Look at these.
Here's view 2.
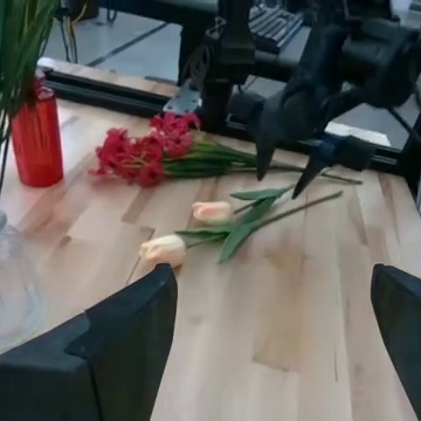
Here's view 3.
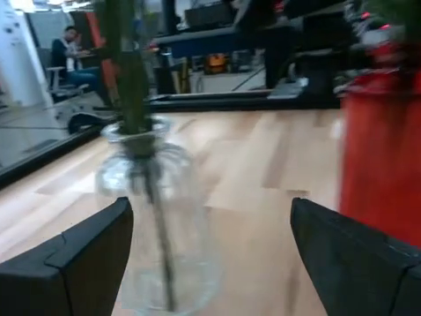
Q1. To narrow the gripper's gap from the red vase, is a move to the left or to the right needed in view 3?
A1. Right.

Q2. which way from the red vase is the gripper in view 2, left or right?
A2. Right.

